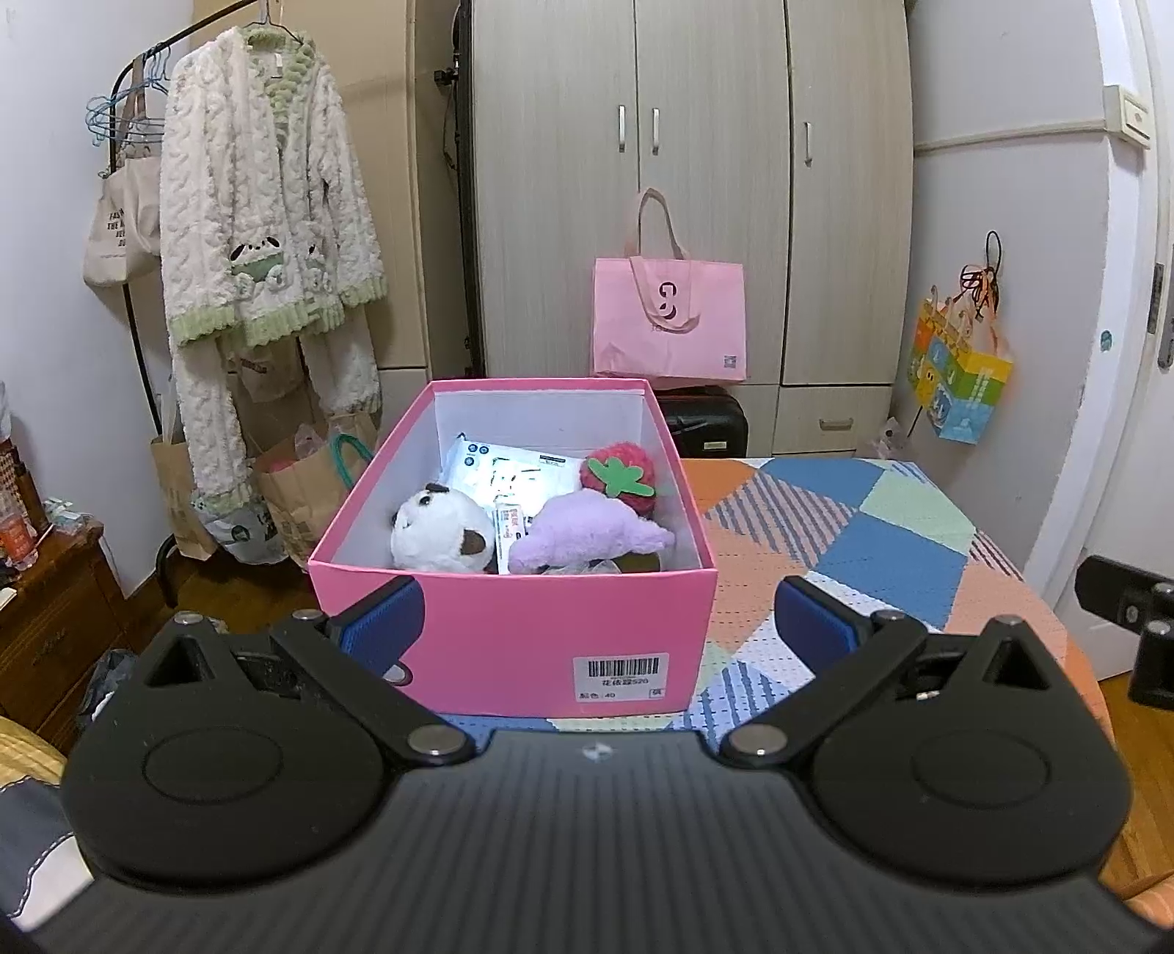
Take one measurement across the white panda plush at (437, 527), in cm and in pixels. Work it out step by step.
Actual size ≈ 7.2 cm
Opposite edges: (391, 526), (495, 529)
Size in the image = sqrt((495 - 391)^2 + (529 - 526)^2) = 104 px
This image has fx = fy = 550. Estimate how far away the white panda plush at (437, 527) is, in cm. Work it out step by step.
Depth = focal length * actual size / size in the image = 550 * 7.2 / 104 = 38.1 cm
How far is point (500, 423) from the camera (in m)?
0.499
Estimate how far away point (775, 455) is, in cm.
134.0
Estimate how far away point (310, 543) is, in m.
1.081
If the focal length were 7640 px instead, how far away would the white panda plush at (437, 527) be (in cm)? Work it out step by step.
Depth = focal length * actual size / size in the image = 7640 * 7.2 / 104 = 528.9 cm
